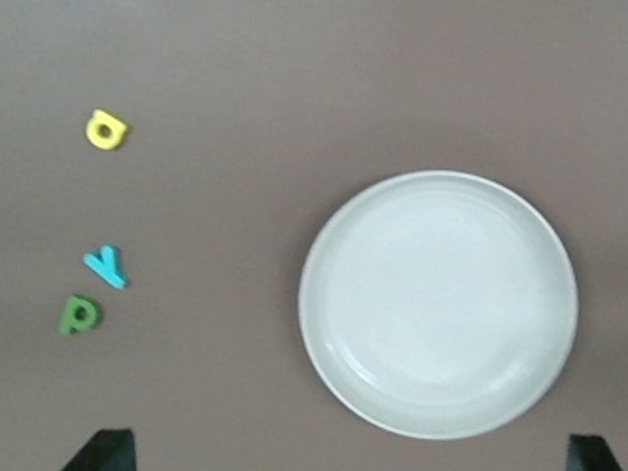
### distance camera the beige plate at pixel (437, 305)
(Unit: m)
0.541

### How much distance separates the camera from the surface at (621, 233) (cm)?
51.3

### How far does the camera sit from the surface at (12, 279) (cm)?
59.4

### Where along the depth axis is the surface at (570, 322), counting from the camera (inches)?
20.1

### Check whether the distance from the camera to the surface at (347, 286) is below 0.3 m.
no

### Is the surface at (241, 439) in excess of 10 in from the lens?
yes

